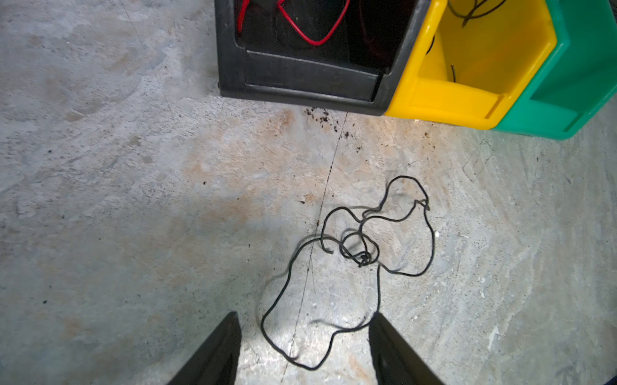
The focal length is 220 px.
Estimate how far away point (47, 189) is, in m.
0.122
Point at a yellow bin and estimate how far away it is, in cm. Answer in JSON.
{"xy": [491, 48], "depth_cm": 19.5}
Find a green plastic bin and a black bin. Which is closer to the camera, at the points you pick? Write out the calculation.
Green plastic bin: pixel (536, 116), depth ~ 20.5 cm
Black bin: pixel (344, 75), depth ~ 14.4 cm
Depths: 14.4 < 20.5
Closer to the camera: black bin
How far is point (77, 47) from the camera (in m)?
0.138
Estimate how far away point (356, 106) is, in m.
0.156
